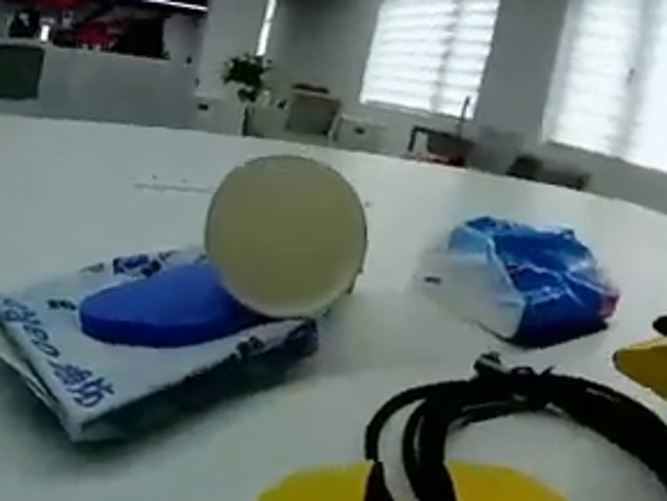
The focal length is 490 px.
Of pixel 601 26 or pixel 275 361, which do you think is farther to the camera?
pixel 601 26

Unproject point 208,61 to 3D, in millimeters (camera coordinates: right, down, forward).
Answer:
(-1586, -2260, 5536)

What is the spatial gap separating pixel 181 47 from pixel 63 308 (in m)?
6.225

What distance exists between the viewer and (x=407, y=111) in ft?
13.458

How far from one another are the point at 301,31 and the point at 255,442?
6290 millimetres

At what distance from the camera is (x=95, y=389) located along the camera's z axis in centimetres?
14.5

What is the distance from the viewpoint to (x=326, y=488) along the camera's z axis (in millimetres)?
91

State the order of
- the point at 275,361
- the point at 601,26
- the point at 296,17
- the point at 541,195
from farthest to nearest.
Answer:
the point at 296,17
the point at 601,26
the point at 541,195
the point at 275,361

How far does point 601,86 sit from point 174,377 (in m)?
2.934

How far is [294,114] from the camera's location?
3.391 metres

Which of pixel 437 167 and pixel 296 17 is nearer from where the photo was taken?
pixel 437 167

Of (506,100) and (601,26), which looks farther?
(506,100)

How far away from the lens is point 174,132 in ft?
3.281

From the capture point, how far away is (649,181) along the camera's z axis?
2146 millimetres

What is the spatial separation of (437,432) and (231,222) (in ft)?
0.407

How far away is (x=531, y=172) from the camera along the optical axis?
2432mm

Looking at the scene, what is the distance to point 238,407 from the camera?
7.25 inches

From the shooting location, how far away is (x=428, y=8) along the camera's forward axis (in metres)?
3.952

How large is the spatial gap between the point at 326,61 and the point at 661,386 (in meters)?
5.797

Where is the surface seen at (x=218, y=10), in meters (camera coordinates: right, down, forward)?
(-1.518, -2.892, 5.398)

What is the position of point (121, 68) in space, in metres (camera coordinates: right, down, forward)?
(-0.603, -0.486, 1.196)

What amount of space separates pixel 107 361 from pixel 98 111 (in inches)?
48.41

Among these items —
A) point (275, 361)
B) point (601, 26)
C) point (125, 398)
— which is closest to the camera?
point (125, 398)
